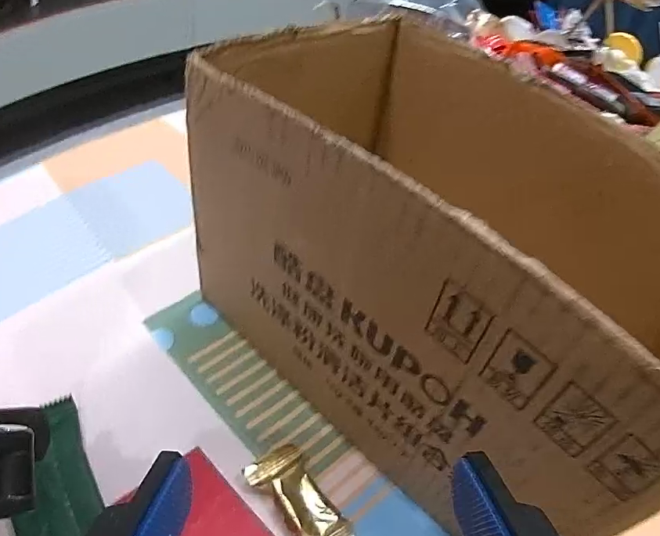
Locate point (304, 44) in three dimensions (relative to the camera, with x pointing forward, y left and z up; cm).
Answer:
(22.3, 1.2, 11.3)

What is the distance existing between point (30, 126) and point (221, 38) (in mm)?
622

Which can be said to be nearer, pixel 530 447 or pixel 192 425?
pixel 530 447

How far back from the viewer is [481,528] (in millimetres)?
90

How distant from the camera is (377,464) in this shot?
215 millimetres

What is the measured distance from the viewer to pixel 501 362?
127 millimetres

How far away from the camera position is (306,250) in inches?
6.88

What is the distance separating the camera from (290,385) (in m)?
0.250

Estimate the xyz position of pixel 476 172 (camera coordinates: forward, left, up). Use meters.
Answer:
(0.274, -0.086, 0.058)

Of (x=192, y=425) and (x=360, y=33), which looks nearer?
(x=192, y=425)

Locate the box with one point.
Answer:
[472, 290]

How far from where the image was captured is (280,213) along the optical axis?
0.580ft

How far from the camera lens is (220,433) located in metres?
0.225

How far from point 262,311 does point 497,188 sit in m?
0.152

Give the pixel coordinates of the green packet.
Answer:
[61,478]

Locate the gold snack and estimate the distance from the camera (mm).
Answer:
(304, 509), 189 mm

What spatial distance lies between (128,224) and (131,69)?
3.581 feet

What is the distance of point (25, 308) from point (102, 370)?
7.9cm

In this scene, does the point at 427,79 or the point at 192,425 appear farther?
the point at 427,79

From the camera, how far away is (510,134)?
0.247 metres
